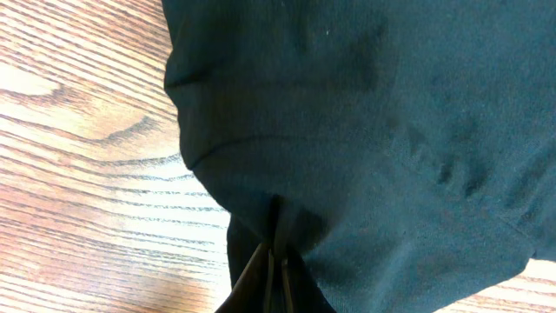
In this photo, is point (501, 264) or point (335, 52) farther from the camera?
point (501, 264)

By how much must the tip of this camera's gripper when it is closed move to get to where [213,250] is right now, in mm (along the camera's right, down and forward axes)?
(-37, 21, 68)

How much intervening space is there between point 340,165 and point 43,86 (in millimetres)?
143

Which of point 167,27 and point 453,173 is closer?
point 167,27

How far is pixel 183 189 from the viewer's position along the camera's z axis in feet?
0.49

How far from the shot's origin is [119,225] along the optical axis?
15.4 cm

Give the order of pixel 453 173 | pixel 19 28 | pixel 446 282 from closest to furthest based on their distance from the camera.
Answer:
pixel 19 28, pixel 453 173, pixel 446 282

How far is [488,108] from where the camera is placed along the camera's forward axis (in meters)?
0.14

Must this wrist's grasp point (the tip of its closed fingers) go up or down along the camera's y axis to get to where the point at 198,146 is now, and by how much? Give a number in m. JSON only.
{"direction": "up", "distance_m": 0.039}

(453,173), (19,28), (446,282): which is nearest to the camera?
(19,28)

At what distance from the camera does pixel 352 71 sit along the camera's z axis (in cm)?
13.1

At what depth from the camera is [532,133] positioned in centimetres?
14.6

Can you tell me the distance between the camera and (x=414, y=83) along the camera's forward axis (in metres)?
0.14

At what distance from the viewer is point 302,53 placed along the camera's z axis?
0.13 meters

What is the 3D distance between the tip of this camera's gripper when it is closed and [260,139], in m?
0.06

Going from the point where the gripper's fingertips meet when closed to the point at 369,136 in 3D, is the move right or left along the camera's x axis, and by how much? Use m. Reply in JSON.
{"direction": "right", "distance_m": 0.047}

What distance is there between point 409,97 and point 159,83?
0.12m

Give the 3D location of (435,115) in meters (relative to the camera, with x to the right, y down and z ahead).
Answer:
(0.080, -0.021, 0.143)

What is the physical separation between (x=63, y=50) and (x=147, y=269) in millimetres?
123

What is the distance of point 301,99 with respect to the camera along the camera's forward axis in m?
0.13

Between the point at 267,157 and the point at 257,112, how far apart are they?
0.02 meters

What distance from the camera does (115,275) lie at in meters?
0.17

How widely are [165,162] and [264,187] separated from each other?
0.172 ft

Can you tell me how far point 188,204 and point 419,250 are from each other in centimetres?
13.6

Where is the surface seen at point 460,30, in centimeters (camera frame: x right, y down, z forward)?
(8.2, -5.7, 12.7)

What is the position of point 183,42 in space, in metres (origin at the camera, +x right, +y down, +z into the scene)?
(-0.041, -0.050, 0.121)
